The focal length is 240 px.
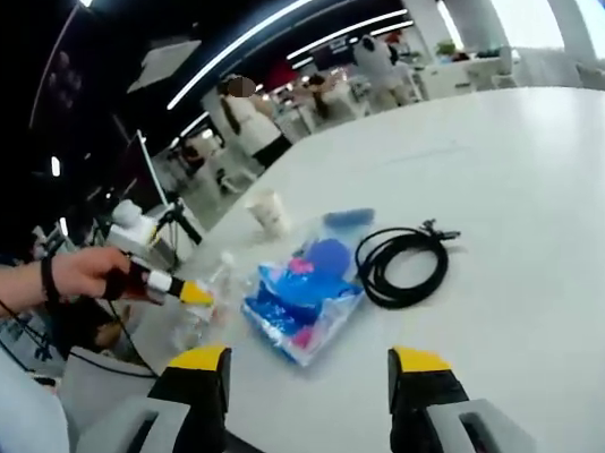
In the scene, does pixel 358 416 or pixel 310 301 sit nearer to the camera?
pixel 358 416

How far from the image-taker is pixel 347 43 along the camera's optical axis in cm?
242.0

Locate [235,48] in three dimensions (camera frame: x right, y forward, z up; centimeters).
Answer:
(-112.0, 309.2, 300.6)

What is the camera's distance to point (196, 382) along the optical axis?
69 mm

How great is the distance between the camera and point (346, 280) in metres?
0.275

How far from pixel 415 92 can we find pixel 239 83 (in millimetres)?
2036

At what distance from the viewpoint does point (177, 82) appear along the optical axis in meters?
3.233

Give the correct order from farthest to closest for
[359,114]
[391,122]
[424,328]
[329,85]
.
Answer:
[359,114], [329,85], [391,122], [424,328]

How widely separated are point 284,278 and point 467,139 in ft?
1.618

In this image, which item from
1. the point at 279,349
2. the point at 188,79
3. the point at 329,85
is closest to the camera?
the point at 279,349

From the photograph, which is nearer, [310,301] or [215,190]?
[310,301]

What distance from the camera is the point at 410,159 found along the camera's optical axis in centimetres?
47.3

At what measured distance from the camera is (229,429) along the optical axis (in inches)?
7.11

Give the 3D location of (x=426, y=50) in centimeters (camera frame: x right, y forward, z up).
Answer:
(211.8, 289.2, 306.7)

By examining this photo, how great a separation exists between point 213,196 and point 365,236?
4.039m

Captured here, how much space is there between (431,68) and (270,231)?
3018 millimetres

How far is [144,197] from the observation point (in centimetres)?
60.7

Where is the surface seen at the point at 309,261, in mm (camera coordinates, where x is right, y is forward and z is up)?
(11, 343, -50)

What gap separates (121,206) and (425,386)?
385 mm

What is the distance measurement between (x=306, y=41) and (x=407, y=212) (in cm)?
397.5

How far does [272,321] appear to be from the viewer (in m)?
0.256

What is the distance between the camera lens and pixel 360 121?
0.970m

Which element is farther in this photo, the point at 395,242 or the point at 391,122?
the point at 391,122
